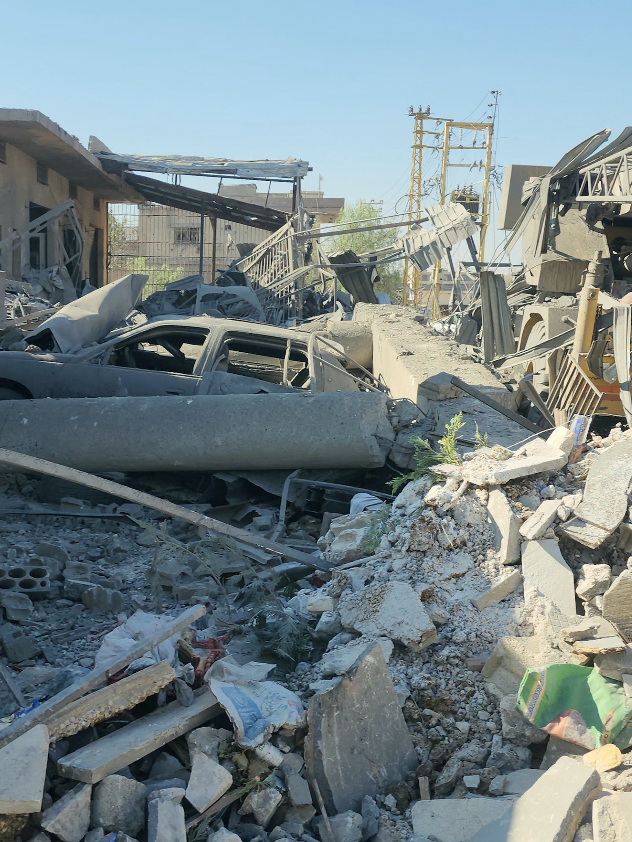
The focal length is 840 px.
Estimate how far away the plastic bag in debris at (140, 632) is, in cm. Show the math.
Edges: (94, 659), (178, 660)
Physical span ~ 36.7 cm
Apparent span = sqrt((178 - 94)**2 + (660 - 659)**2) = 84 px
Distance = focal length * physical span / apparent span = 840 * 36.7 / 84 = 367.0 cm
